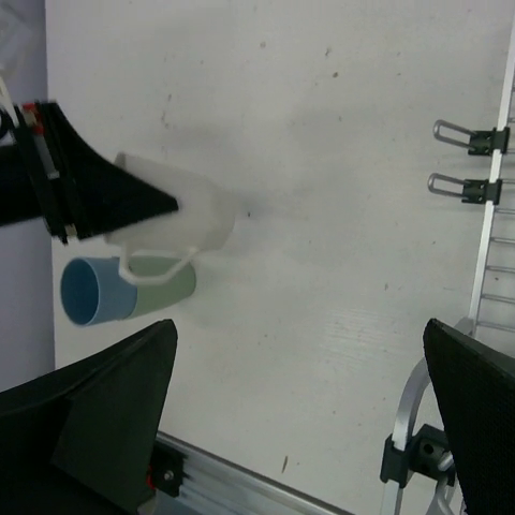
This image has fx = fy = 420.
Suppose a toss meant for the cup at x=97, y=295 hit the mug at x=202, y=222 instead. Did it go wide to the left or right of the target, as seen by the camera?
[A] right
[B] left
A
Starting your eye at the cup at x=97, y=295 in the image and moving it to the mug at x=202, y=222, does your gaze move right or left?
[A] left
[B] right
B
